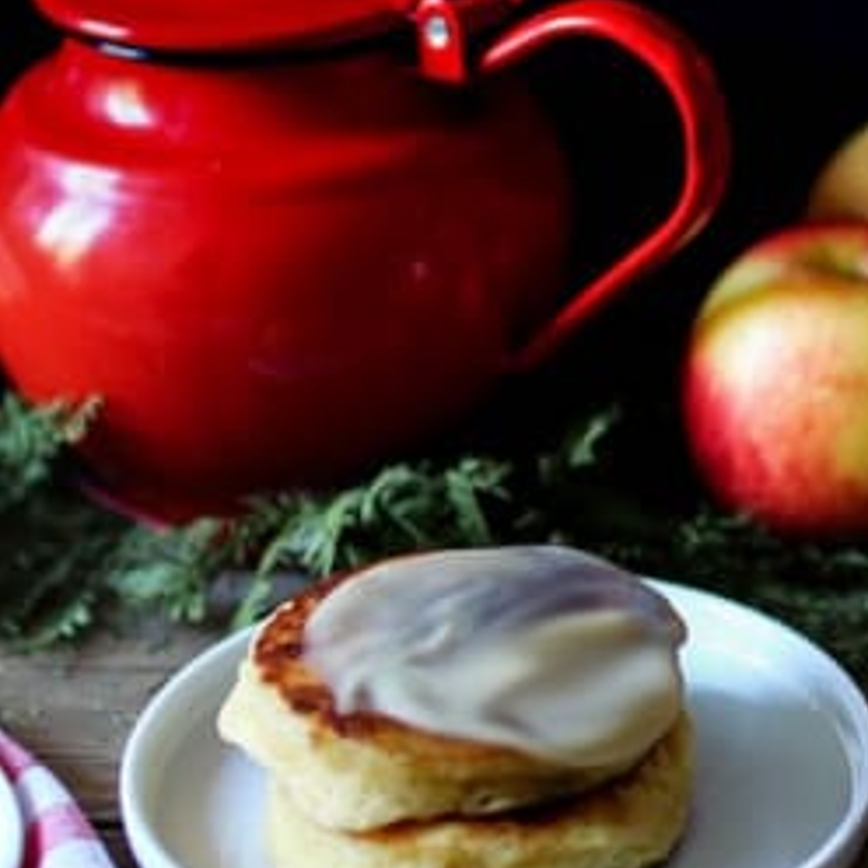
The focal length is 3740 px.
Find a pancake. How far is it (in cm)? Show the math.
Position in the image: (467, 736)
Edges: (222, 736), (684, 708)
Apparent span = sqrt((684 - 222)^2 + (736 - 708)^2) = 463 px
Physical span ≈ 9.2 cm
Distance = focal length * physical span / apparent span = 3740 * 9.2 / 463 = 74.3 cm
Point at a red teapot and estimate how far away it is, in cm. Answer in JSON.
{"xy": [274, 176], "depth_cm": 88.0}
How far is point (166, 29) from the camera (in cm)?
87.2
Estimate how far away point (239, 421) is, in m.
0.902
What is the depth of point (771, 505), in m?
0.928
